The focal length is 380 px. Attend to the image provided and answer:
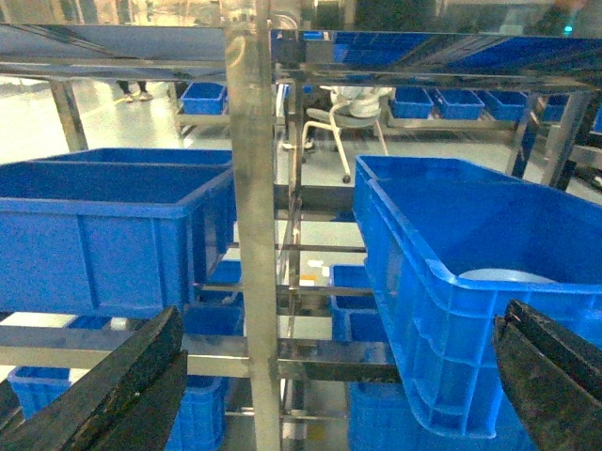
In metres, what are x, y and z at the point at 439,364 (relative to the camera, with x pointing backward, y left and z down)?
(-0.340, -0.119, 0.118)

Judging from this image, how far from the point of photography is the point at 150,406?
86mm

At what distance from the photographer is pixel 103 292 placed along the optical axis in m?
0.530

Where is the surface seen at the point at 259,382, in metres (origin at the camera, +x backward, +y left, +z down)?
(-0.513, 0.066, 0.202)

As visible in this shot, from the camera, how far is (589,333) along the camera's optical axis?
11.85 inches

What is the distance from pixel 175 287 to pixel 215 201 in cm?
18.9

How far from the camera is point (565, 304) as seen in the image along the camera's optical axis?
0.305 m

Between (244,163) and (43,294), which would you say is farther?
(43,294)

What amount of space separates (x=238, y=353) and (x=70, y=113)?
974 mm

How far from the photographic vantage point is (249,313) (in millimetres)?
447

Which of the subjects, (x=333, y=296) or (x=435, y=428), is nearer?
(x=435, y=428)

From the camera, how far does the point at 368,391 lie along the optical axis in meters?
0.755

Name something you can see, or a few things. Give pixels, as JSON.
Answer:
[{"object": "tray", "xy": [508, 276]}]

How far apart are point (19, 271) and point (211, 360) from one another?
298 mm

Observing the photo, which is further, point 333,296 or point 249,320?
point 333,296

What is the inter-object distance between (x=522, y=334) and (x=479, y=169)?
3.299 feet

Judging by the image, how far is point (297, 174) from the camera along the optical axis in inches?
45.56

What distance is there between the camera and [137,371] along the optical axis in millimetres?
80
